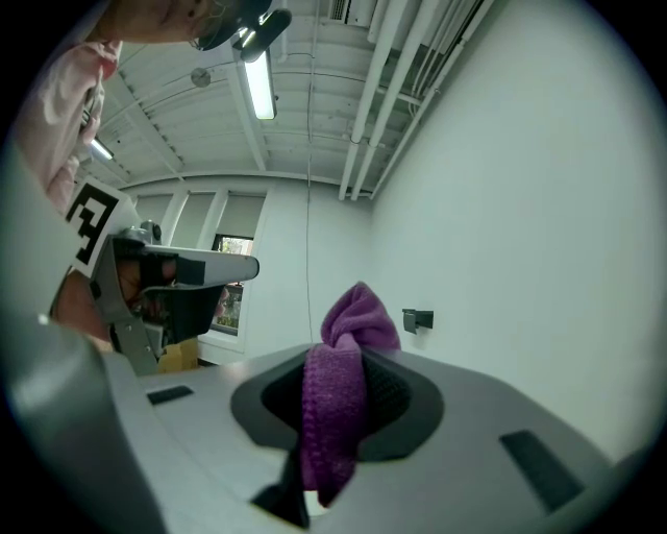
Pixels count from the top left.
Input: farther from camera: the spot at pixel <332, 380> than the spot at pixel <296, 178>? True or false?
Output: false
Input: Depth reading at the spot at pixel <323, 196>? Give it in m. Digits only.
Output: 2.19
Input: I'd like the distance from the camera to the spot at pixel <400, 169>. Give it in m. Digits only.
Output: 1.36
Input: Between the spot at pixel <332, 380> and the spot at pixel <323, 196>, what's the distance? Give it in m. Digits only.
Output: 2.39
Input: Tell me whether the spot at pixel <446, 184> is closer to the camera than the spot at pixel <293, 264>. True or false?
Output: true
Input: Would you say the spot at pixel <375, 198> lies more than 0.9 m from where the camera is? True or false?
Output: true
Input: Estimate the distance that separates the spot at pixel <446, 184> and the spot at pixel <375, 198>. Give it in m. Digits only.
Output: 1.40
